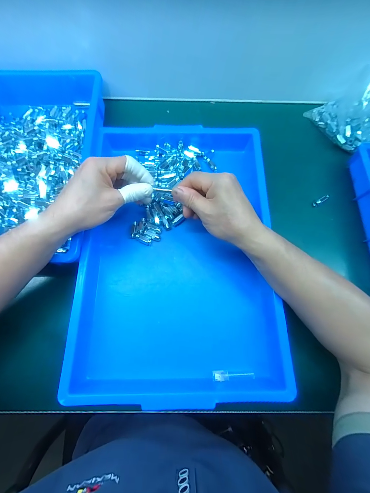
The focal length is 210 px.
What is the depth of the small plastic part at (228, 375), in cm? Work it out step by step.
Opposite edges: (212, 376), (254, 376)
Actual span: about 5.8 cm
Apparent span = 254 - 212 = 42 px
Distance = focal length * actual span / apparent span = 210 * 5.8 / 42 = 29.0 cm
